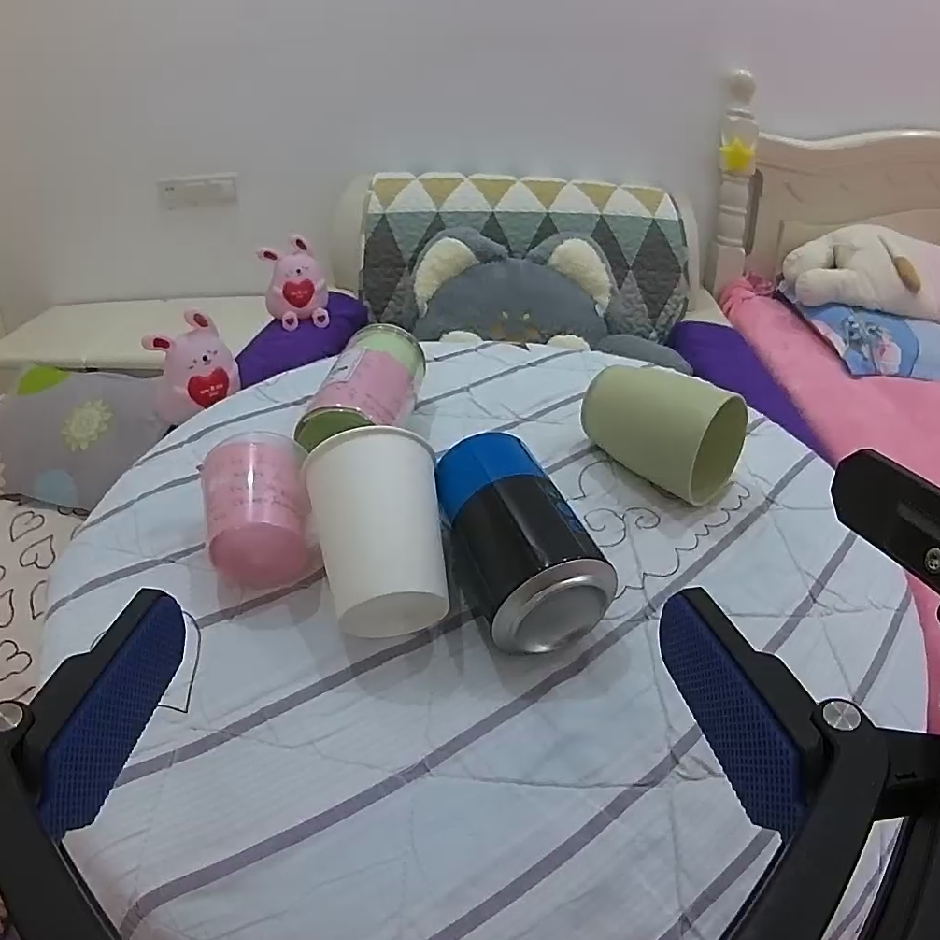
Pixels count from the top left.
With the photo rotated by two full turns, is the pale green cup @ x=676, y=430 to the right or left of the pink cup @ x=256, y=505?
right

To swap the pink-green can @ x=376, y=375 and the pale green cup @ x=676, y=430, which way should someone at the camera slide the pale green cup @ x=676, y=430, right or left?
left

